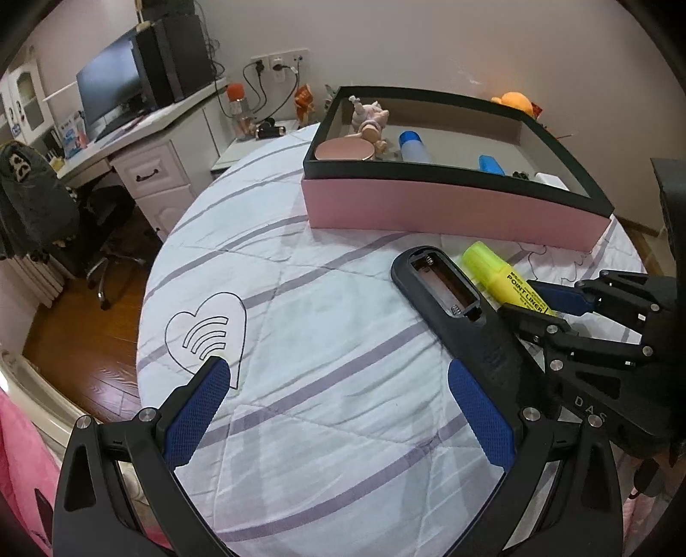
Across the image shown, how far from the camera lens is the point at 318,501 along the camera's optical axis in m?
0.094

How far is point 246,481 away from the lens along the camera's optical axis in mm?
100

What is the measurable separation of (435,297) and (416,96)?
302 mm

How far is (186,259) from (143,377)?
0.101 meters

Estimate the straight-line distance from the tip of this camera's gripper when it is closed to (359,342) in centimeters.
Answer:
1.9

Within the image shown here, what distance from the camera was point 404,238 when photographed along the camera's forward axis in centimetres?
19.0

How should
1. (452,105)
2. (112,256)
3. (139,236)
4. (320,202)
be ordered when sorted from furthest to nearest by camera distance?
(139,236), (112,256), (452,105), (320,202)

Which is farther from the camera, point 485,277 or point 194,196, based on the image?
point 194,196

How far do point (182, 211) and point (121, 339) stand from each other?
28.33 inches

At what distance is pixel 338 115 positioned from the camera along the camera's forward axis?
0.920 ft

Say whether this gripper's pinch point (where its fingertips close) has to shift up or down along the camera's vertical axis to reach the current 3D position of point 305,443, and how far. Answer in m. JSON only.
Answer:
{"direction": "down", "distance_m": 0.046}

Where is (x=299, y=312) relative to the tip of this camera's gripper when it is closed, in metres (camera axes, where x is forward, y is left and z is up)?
(0.028, 0.022, 0.016)

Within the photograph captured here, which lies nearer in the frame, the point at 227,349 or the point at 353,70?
the point at 227,349

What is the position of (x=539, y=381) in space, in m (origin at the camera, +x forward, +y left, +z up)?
(0.108, -0.114, -0.056)

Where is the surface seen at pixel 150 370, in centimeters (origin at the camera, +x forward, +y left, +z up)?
(13.9, 12.6, -6.0)

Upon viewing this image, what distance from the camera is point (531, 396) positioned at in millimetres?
105

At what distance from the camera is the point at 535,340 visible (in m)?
0.117

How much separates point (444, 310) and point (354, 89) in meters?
0.317

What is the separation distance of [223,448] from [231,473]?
1.5 cm

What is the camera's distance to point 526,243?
7.17 inches

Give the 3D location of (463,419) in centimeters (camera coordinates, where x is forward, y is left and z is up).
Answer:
(11.3, -6.7, -7.2)

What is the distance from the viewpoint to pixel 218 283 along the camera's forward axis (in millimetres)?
174

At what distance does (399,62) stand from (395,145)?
90.1 centimetres

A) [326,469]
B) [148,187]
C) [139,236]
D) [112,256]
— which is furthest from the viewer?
[139,236]

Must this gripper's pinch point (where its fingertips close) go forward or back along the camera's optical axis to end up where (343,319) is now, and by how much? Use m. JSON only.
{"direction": "forward", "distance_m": 0.024}

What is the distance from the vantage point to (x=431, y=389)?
12.6 centimetres
